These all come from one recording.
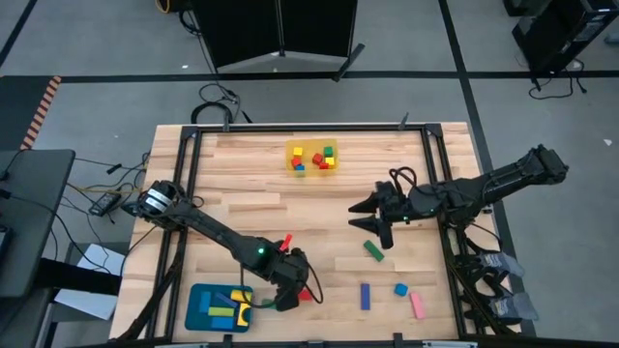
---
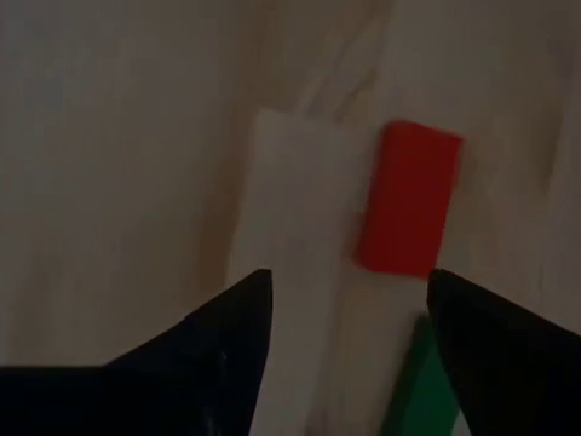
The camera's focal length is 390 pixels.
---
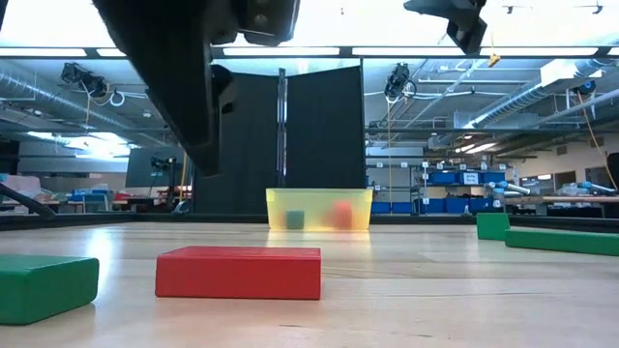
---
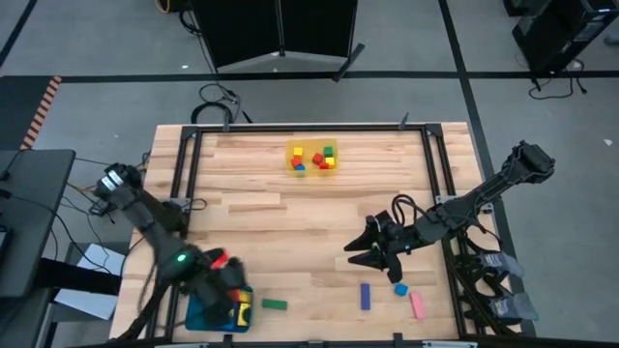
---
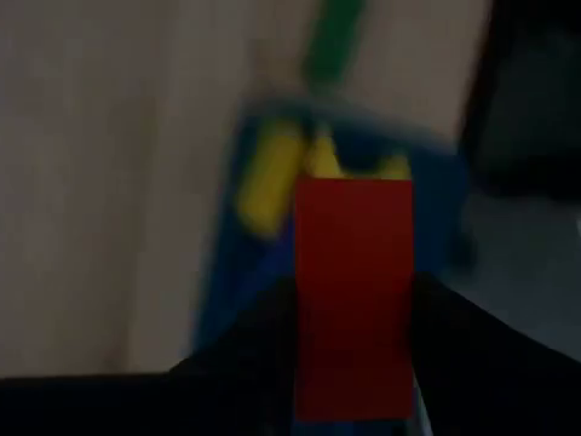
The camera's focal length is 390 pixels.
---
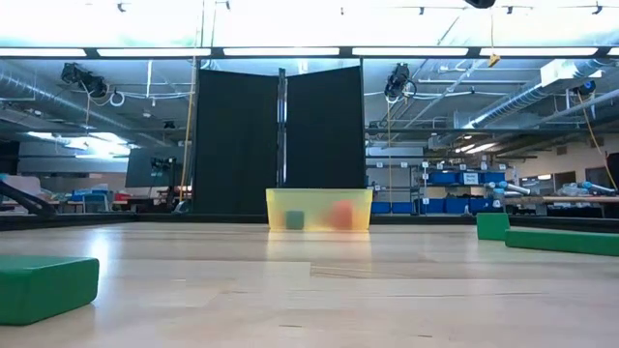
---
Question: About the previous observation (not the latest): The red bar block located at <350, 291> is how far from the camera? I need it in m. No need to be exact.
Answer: 0.09 m

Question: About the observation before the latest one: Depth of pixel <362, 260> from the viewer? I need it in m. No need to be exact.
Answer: 0.09 m

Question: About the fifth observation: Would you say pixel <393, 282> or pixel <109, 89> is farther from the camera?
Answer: Pixel <109, 89>

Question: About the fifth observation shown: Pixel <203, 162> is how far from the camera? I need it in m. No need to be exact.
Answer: 0.24 m

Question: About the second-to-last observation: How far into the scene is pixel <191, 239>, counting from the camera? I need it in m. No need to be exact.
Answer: 0.25 m

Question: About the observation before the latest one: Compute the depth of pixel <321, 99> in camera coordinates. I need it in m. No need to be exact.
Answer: 0.25 m

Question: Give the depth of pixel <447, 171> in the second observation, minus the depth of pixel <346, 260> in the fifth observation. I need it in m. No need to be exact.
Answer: 0.06 m

